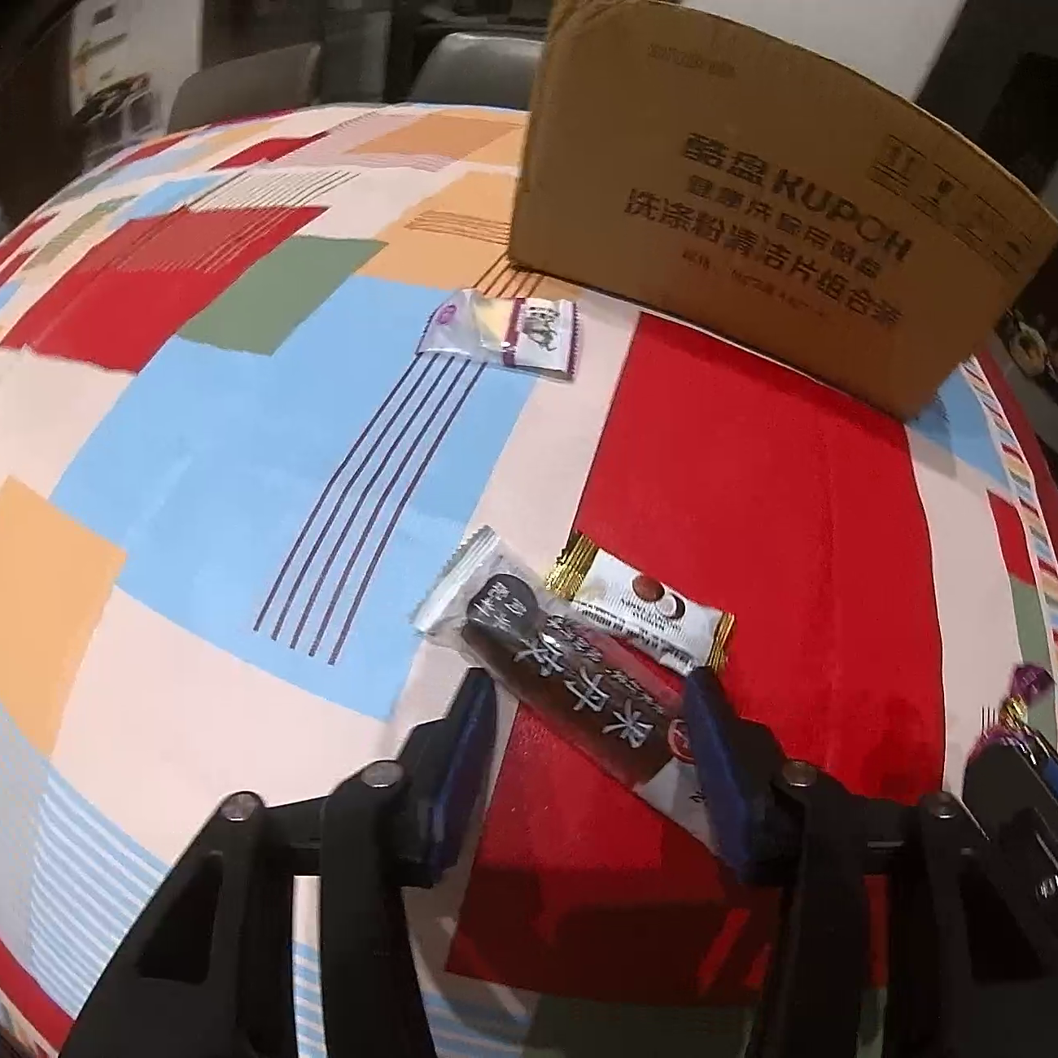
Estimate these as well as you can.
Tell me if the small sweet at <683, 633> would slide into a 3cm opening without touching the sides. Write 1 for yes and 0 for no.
1

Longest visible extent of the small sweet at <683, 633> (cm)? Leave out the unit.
5.6

